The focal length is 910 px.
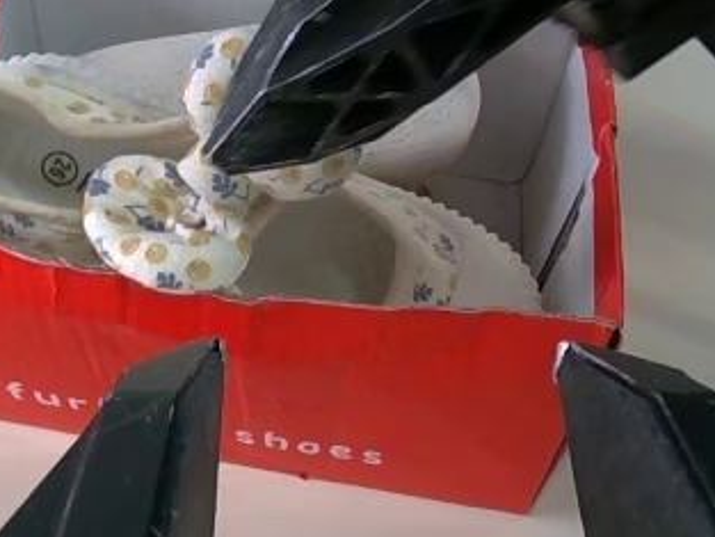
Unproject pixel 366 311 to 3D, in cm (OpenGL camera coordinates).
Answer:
(0.2, -0.9, -17.7)

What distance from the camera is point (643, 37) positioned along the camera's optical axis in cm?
16.3

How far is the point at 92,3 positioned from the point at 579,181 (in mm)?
162

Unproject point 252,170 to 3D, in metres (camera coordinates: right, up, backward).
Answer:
(-0.019, 0.018, -0.167)

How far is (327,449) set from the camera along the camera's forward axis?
214mm

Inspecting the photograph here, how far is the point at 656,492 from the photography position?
0.074 metres

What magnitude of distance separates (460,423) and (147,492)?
140 millimetres

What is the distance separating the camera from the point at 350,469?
219mm

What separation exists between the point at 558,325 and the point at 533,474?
5.2 cm

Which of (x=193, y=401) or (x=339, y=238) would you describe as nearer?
(x=193, y=401)

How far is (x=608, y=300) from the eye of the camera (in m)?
0.191

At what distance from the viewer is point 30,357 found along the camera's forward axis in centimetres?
20.2

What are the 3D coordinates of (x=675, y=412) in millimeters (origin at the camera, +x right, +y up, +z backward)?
(27, -12, -76)

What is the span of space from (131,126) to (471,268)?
0.088m

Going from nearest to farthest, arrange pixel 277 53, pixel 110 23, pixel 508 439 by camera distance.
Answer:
1. pixel 277 53
2. pixel 508 439
3. pixel 110 23

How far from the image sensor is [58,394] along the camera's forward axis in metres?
0.211

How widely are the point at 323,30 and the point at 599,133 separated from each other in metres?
0.106

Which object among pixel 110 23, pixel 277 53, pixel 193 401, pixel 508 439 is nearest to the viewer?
pixel 193 401

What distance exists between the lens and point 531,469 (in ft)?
0.687

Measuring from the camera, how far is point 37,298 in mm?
186

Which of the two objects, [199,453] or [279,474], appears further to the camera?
[279,474]

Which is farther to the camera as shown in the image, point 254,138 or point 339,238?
point 339,238

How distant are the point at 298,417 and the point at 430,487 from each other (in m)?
0.040
